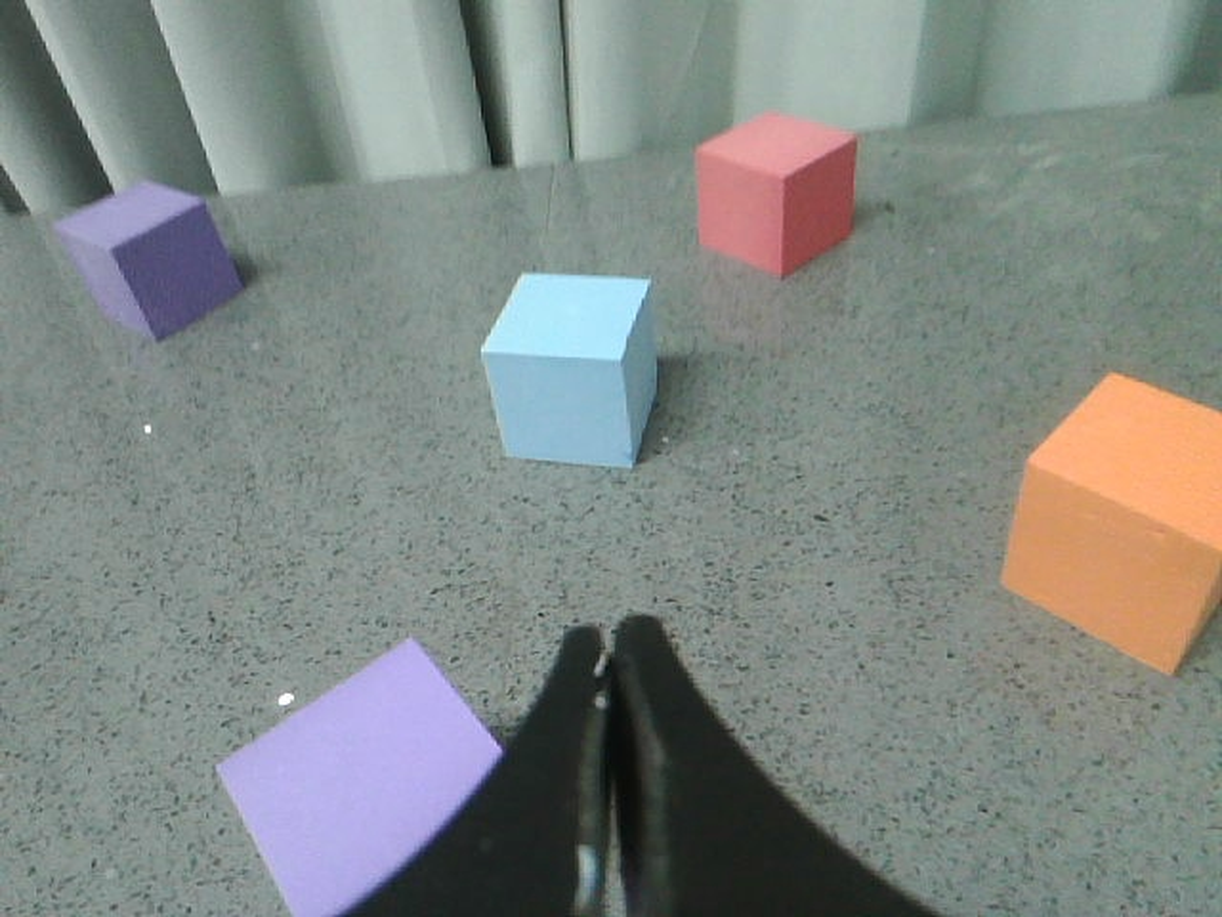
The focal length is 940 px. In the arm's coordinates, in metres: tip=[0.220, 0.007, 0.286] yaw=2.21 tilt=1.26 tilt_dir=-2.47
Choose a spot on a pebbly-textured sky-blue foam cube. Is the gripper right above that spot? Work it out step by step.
Pebbly-textured sky-blue foam cube: at (569, 352)
Spot straight below the gripper: below the picture
Offset right in the picture ≈ -0.032 m
Offset up in the picture ≈ 0.245 m
Picture right, in the arm's axes = (cos(yaw), sin(yaw)) = (cos(2.21), sin(2.21)) = (-0.597, 0.803)
Picture up, in the arm's axes = (-sin(yaw), cos(yaw)) = (-0.803, -0.597)
Move = offset right × picture right + offset up × picture up = -0.032 × (-0.597, 0.803) + 0.245 × (-0.803, -0.597) = (-0.178, -0.172) m
New position = tip + move = (0.220, 0.007) + (-0.178, -0.172) = (0.042, -0.165) m
Distance to move = √((-0.178)² + (-0.172)²) = 0.248 m
Lined up (within 0.02 m)? 0.248 ≥ 0.02, so no
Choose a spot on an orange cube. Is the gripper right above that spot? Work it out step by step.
Orange cube: at (1117, 516)
Spot straight below the gripper: below the picture
Offset right in the picture ≈ 0.137 m
Offset up in the picture ≈ 0.140 m
Picture right, in the arm's axes = (cos(yaw), sin(yaw)) = (cos(2.21), sin(2.21)) = (-0.597, 0.803)
Picture up, in the arm's axes = (-sin(yaw), cos(yaw)) = (-0.803, -0.597)
Move = offset right × picture right + offset up × picture up = 0.137 × (-0.597, 0.803) + 0.140 × (-0.803, -0.597) = (-0.194, 0.026) m
New position = tip + move = (0.220, 0.007) + (-0.194, 0.026) = (0.026, 0.033) m
Distance to move = √((-0.194)² + 0.026²) = 0.196 m
Lined up (within 0.02 m)? 0.196 ≥ 0.02, so no
